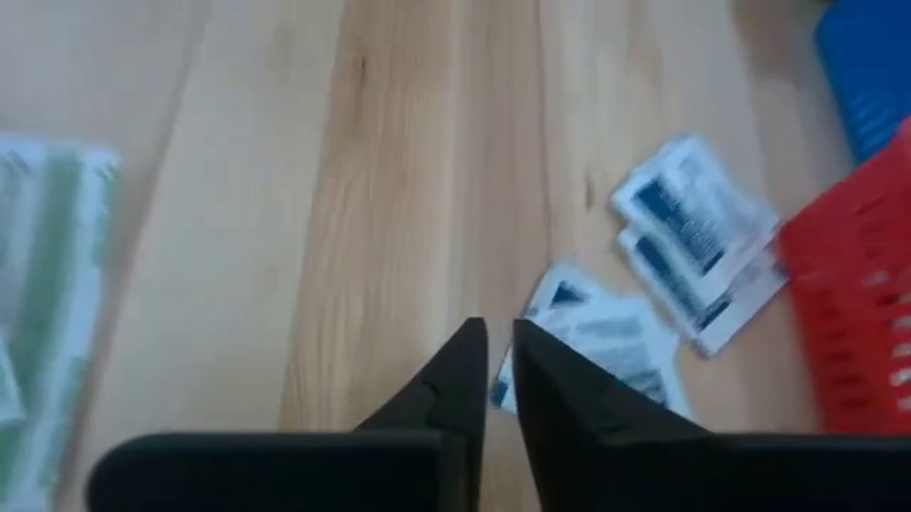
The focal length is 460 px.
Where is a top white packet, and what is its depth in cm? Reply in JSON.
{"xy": [678, 199], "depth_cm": 17.3}
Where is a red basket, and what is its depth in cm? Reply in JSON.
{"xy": [846, 236], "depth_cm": 14.8}
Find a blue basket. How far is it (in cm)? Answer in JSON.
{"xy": [864, 26], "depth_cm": 19.9}
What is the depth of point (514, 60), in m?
0.18
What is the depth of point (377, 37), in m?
0.17
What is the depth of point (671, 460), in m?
0.04
